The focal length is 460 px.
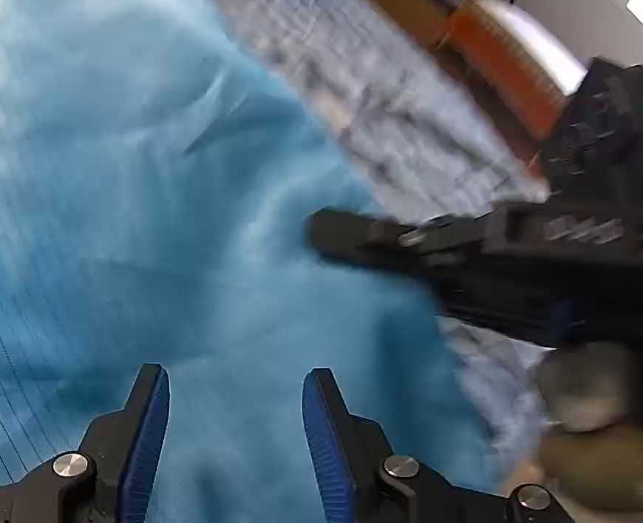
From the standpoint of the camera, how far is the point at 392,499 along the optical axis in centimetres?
7.7

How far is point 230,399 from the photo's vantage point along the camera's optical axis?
0.500ft

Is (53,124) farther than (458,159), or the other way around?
(458,159)

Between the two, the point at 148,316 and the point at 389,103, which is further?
the point at 389,103

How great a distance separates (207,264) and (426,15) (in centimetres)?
201.4

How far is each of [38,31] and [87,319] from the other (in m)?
0.166

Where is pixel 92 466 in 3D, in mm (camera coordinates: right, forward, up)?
(-41, 70, -38)

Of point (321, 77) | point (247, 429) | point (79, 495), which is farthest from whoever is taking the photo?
point (321, 77)

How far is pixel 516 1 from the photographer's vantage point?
2.872 m

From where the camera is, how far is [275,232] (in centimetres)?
19.9

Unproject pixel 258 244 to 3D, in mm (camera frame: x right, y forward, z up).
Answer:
(-27, 192, 7)

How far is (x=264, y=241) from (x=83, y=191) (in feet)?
0.257

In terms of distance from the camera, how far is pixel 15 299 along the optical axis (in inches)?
5.03

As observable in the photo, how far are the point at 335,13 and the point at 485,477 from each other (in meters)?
0.416

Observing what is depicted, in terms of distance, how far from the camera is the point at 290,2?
0.380 m

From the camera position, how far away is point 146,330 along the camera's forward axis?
15.1 cm

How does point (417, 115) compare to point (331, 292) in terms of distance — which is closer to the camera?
point (331, 292)

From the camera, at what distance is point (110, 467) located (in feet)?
0.238

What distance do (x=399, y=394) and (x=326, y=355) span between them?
0.038 m

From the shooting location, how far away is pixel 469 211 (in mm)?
327

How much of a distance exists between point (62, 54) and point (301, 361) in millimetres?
187

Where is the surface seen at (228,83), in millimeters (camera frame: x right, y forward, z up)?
(-46, 226, 95)

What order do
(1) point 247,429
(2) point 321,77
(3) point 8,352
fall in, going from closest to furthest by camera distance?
(3) point 8,352, (1) point 247,429, (2) point 321,77
